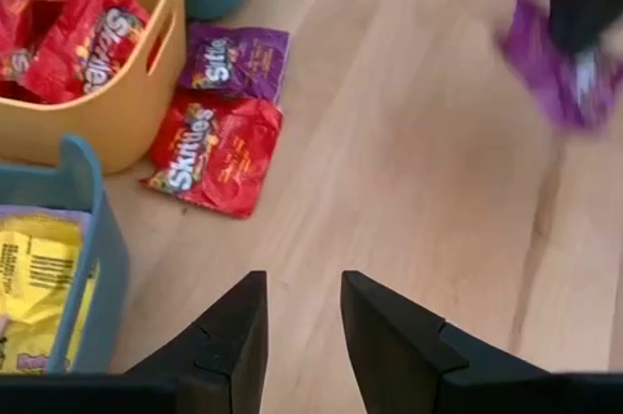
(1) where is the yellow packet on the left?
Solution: it's inside the blue bin.
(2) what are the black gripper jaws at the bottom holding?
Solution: nothing, they're open and empty
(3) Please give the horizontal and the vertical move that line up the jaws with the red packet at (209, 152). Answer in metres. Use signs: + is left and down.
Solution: [+0.046, -0.009]
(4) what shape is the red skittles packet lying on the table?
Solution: flat and roughly rectangular
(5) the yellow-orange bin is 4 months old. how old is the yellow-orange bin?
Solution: it's 4 months old.
